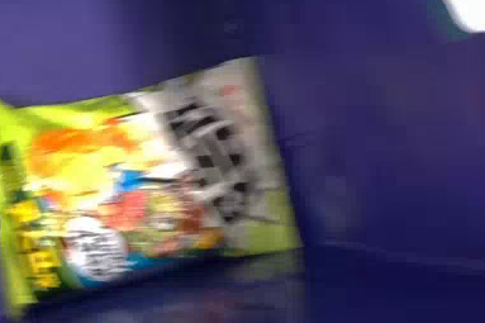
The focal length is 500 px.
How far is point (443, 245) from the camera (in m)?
0.27
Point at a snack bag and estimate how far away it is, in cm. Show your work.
Pixel: (117, 188)
Endpoints: (109, 96), (151, 270)
Apparent span = √((151 − 109)² + (270 − 96)²) = 179 px
Actual span ≈ 13.9 cm
Depth = focal length × actual span ÷ apparent span = 500 × 13.9 ÷ 179 = 38.8 cm
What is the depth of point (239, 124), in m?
0.41
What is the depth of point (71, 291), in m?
0.35
